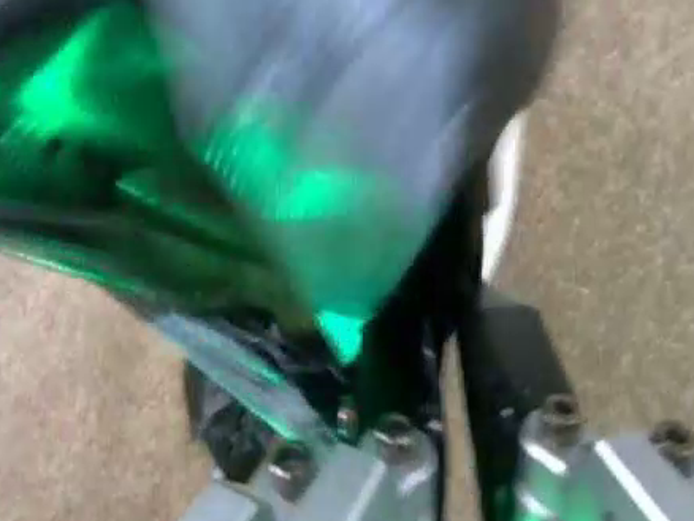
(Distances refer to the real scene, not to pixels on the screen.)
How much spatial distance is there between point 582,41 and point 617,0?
3.3 cm

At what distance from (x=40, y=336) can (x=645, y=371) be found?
43.6cm

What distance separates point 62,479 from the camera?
378 millimetres

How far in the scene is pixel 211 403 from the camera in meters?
0.340

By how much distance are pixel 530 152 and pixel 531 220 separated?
0.124 feet

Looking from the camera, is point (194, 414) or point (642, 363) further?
point (194, 414)

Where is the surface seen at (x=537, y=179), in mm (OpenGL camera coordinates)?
(125, 39, -330)

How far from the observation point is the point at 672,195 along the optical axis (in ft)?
0.982

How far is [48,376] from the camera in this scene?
408 millimetres

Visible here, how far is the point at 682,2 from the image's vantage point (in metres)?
0.334

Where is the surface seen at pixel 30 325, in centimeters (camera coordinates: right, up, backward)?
(-25.4, -4.0, -42.8)

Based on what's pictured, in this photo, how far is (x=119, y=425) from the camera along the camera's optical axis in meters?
0.376

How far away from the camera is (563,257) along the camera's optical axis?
0.310 metres

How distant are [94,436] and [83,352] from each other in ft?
0.173

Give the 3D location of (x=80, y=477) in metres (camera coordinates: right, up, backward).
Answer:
(-0.190, -0.117, -0.373)

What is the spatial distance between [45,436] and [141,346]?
8.9 cm

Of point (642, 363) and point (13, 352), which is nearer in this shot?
point (642, 363)

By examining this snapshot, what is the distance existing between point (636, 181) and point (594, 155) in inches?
1.09

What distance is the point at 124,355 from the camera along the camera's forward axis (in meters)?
0.392

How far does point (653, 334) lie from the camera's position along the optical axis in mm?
279
